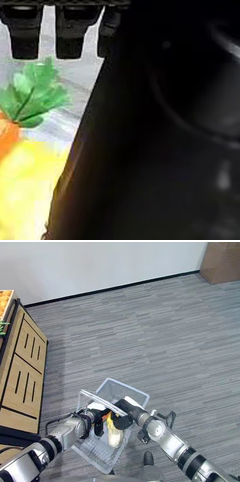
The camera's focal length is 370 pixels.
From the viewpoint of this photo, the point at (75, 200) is 7.3 centimeters away.
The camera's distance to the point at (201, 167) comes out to 5.8 centimeters.
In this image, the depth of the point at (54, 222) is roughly 8.5 centimeters.
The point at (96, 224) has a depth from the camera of 7.0 centimeters.
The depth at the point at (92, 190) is 6.8 centimeters.
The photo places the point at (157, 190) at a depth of 6.2 centimeters.
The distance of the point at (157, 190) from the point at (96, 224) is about 1.5 centimeters.
